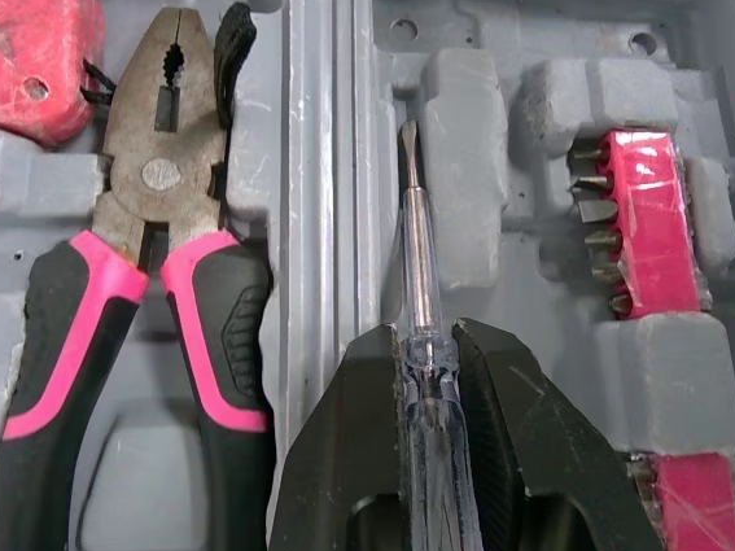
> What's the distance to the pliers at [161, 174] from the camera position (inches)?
4.4 inches
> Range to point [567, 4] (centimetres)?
14.3 centimetres
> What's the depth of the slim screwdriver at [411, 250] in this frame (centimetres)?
11.1 centimetres
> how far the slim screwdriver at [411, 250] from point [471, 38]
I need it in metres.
0.070 metres
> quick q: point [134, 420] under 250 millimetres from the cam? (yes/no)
yes
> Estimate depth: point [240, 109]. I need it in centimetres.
12.0 centimetres
